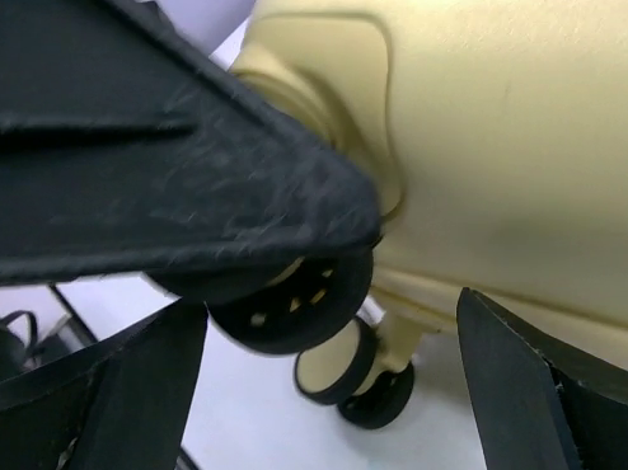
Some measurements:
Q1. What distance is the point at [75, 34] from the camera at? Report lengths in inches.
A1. That's 3.4 in.

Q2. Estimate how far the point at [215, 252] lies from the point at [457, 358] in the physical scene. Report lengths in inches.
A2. ~9.8 in

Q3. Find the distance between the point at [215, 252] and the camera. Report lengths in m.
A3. The camera is 0.084 m from the point at [215, 252].

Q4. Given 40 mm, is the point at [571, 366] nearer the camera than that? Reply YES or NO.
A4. NO

